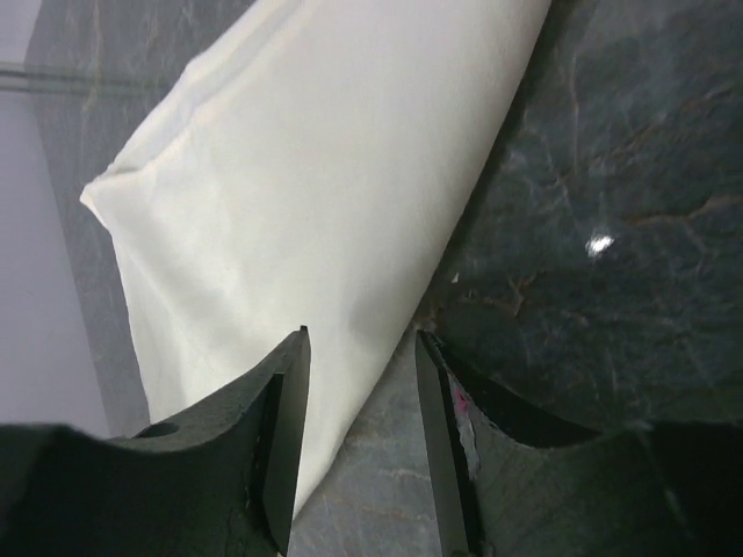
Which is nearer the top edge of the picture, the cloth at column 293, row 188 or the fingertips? the cloth at column 293, row 188
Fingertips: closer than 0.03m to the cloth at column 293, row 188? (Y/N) N
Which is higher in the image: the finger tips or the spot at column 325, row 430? the finger tips
